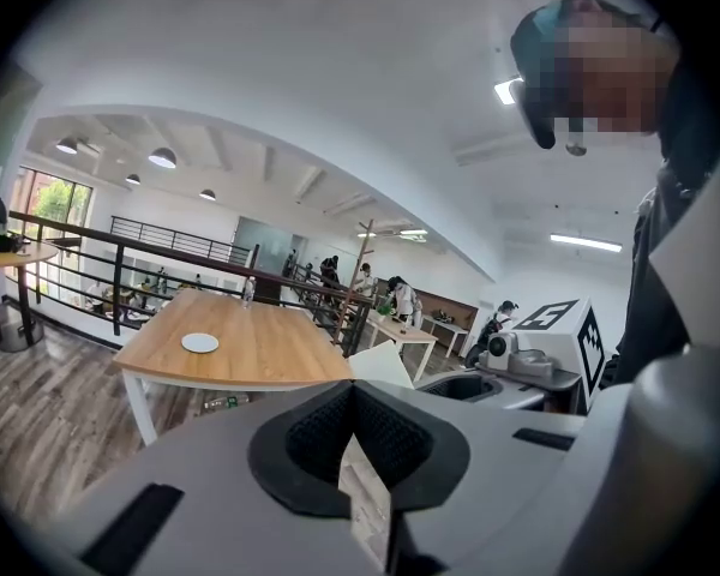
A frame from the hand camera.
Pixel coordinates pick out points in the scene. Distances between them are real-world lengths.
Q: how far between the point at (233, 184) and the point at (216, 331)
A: 7.27 meters
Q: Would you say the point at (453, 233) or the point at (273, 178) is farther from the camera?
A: The point at (273, 178)
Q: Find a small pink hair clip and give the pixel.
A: Not visible
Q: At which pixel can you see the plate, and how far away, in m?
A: (198, 342), 0.61 meters
